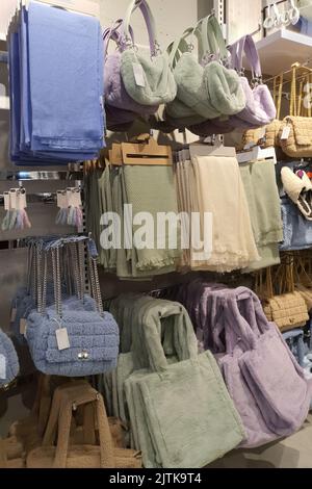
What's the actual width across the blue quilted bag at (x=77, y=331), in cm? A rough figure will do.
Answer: 29 centimetres or so.
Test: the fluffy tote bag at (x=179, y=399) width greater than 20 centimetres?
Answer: Yes.
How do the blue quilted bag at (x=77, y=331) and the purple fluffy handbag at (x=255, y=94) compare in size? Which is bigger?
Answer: Larger one: the blue quilted bag.
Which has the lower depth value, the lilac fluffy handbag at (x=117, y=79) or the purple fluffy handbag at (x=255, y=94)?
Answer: That would be the lilac fluffy handbag.
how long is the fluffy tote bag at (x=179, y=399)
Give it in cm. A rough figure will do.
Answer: About 58 centimetres, I think.
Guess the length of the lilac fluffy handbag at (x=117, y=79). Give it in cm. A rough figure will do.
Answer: I'd guess 33 centimetres.
